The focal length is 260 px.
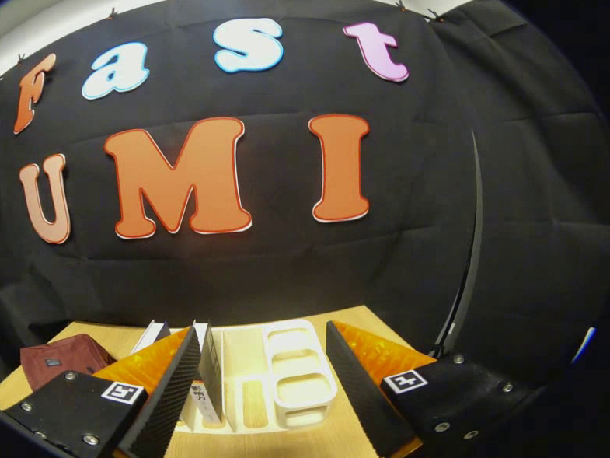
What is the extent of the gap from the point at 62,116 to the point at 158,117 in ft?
1.062

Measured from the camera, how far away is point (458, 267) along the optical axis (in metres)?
0.819

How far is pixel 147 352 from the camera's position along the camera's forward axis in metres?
0.093

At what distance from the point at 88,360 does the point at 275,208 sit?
62.0cm

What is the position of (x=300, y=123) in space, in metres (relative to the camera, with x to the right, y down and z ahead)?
(-0.001, -0.286, 0.552)

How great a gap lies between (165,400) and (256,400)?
489 millimetres

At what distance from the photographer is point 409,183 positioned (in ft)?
2.243

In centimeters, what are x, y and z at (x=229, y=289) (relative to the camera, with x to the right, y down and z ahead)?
(-20.1, 19.2, 64.5)

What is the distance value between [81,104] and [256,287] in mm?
774

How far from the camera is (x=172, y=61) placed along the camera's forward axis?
0.424 meters

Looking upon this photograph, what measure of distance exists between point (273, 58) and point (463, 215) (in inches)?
31.77

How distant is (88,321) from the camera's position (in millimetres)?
562

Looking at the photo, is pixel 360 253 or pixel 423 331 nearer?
pixel 360 253

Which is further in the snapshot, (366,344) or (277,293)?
(277,293)

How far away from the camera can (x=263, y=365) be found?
48.0 cm

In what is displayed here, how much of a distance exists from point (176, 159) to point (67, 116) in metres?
0.392

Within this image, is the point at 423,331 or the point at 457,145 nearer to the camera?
the point at 457,145

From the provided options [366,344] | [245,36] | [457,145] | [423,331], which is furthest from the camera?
[423,331]

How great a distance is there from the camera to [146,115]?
0.448 metres

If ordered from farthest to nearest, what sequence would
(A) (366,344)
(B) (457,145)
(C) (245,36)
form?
(B) (457,145), (C) (245,36), (A) (366,344)

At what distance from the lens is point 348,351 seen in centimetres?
11.1

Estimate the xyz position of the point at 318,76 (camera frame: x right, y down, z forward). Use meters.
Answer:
(0.058, -0.437, 0.530)

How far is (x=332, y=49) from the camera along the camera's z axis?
1.699 feet
